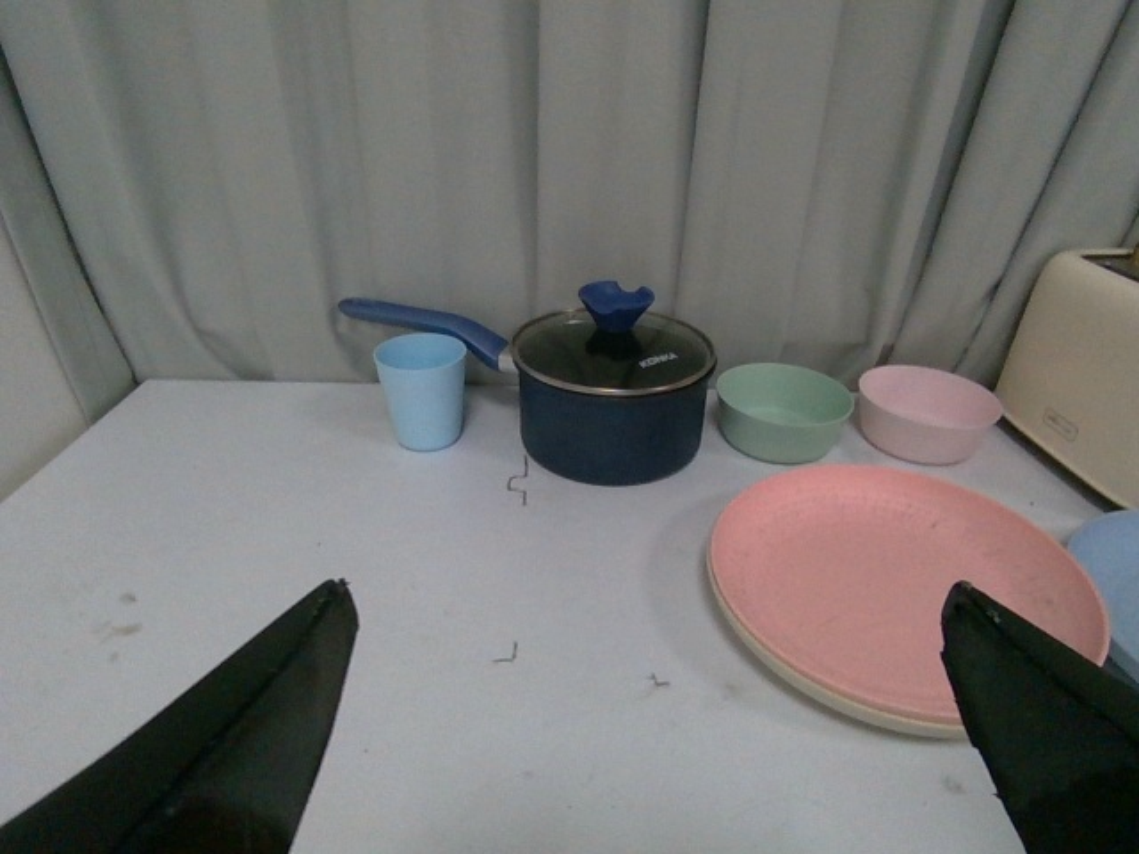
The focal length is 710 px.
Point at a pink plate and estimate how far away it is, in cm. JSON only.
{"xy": [837, 561], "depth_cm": 48.5}
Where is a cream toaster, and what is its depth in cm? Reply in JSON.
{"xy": [1070, 374], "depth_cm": 58.7}
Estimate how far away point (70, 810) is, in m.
0.061
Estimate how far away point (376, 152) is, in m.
0.565
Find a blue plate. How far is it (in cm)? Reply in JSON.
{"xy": [1106, 543], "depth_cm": 50.0}
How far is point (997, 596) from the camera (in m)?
0.456
